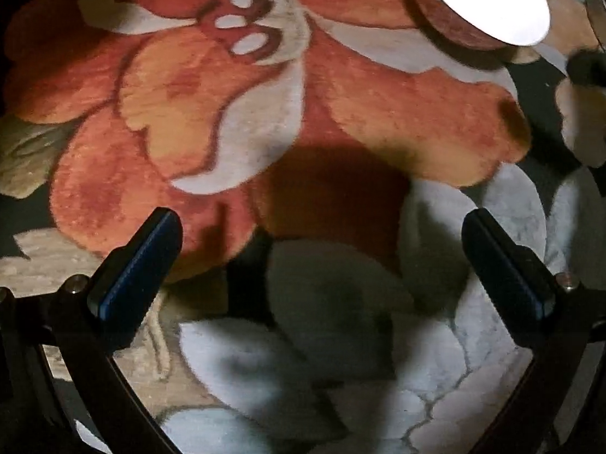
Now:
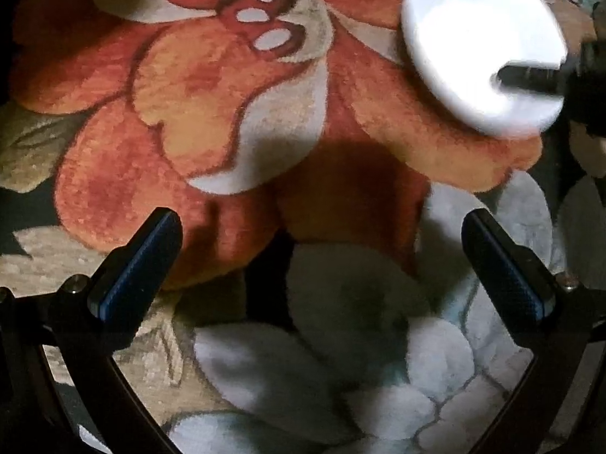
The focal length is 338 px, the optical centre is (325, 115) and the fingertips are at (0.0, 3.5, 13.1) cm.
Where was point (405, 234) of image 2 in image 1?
[384, 230]
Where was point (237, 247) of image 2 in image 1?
[218, 244]
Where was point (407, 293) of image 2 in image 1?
[389, 289]
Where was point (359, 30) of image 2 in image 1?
[335, 30]
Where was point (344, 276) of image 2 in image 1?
[322, 272]
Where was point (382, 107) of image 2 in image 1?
[359, 104]
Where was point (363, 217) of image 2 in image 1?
[340, 214]
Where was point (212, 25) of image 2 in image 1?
[192, 33]
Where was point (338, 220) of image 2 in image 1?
[315, 217]
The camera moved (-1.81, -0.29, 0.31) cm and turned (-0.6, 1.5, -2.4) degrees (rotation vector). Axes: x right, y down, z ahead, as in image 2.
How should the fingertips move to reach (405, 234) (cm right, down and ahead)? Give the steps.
Same point in image 1: (384, 230)
Lens distortion: small
With the camera's turn undone = (384, 230) rotated by (0.6, -1.5, 2.4) degrees = (370, 228)
Disparity in x = 370 - 405 = -35 px
Pixels from centre = 370 - 325 = 45 px
Depth = (focal length * move right - pixels from centre * move ahead) / disparity = (338 * (-1.81) - 45 * 0.31) / (-35) = (-611.78 - 13.95) / (-35) = -625.73 / (-35) = 17.9 cm
Right of the camera: about 4.5 cm
Down from the camera: about 6.7 cm
From the fingertips = (right, down, depth) - fingertips = (4.5, 6.7, 17.9) - (0.0, 3.5, 13.1) = (4.5, 3.2, 4.8) cm
Between the fingers? no
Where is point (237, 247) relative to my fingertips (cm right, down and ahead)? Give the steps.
Same point in image 1: (218, 244)
Lens distortion: too large to triangulate
Depth by eye: about 15.2 cm
Right of the camera: about -4.3 cm
Down from the camera: about 6.4 cm
From the fingertips = (right, down, depth) - fingertips = (-4.3, 6.4, 15.2) - (0.0, 3.5, 13.1) = (-4.3, 2.9, 2.1) cm
Between the fingers? no
